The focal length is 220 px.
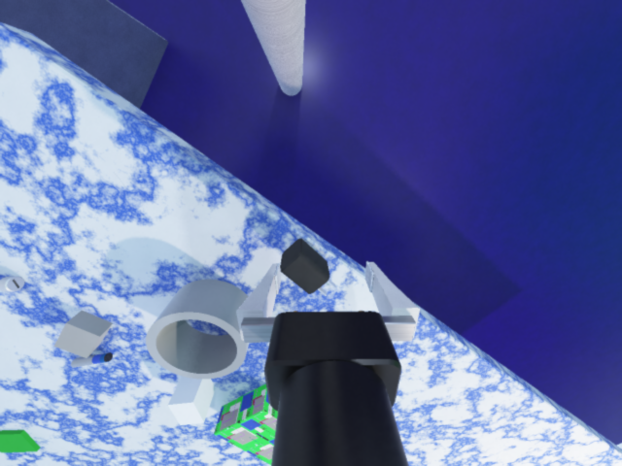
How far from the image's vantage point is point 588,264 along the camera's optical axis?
1.330 m

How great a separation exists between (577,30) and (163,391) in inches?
66.11

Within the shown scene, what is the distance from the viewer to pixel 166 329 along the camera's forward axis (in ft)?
0.751

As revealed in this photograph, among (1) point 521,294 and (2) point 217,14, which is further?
(1) point 521,294

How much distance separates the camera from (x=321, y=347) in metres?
0.093

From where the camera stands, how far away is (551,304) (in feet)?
4.768

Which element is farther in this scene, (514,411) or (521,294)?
(521,294)

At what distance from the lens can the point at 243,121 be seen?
93.4cm

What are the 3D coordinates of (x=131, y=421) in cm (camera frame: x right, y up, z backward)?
(-27.7, -29.2, -34.4)

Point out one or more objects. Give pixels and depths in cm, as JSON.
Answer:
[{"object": "tile", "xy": [17, 442], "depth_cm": 34.4}, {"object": "plug", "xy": [305, 267], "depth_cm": 19.7}, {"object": "battery", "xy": [91, 359], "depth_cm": 27.2}, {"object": "block", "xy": [191, 400], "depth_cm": 26.5}, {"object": "box", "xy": [249, 423], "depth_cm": 29.8}]

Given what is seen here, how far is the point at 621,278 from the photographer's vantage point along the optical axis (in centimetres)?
138.6

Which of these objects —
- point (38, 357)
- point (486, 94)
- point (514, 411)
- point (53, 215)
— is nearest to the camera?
point (53, 215)

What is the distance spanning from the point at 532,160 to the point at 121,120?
4.948 feet

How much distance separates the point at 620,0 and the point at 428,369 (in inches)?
59.95

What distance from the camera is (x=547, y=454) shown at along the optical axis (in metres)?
0.455

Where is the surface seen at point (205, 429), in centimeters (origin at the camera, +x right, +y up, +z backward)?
(-17.1, -32.0, -36.2)

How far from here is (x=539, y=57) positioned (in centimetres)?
88.5

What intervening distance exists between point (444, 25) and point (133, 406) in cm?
137.5
